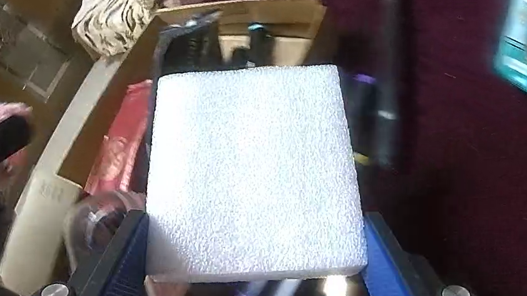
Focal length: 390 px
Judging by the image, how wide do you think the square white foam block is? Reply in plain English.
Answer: It measures about 67 mm.
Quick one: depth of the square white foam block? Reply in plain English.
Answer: Looks like 119 mm.
